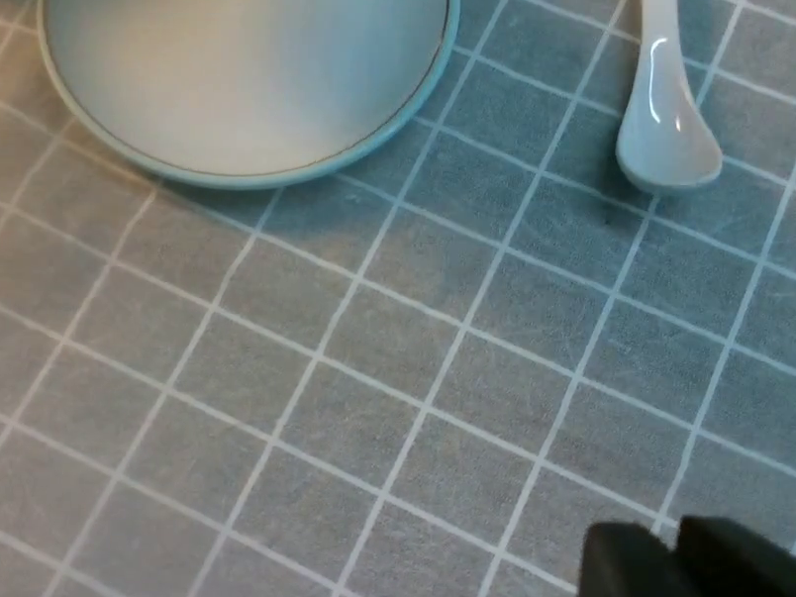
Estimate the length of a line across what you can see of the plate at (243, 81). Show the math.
True size ≈ 16.0 cm
Edge pixels: (55, 85), (435, 85)
Size in the image = 435 - 55 = 380 px
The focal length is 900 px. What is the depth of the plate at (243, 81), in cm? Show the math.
Distance = focal length × true size / size in the image = 900 × 16.0 / 380 = 37.9 cm
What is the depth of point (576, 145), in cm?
38.8
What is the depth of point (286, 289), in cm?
36.9
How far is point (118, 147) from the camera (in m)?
0.37
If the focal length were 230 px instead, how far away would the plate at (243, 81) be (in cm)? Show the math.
Distance = focal length × true size / size in the image = 230 × 16.0 / 380 = 9.7 cm
